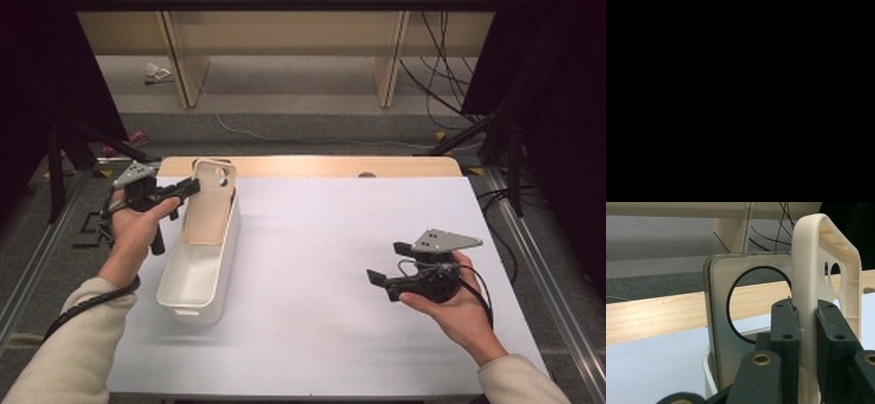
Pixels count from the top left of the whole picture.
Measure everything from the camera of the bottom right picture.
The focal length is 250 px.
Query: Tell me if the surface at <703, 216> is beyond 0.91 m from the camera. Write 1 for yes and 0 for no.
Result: 1
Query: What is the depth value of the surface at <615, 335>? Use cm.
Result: Approximately 32.0 cm
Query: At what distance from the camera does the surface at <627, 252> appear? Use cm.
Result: Approximately 176.7 cm
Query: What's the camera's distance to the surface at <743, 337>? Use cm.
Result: Approximately 16.6 cm
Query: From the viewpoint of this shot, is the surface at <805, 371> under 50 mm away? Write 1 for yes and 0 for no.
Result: 0
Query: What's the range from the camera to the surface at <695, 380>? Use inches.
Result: Approximately 10.1 in
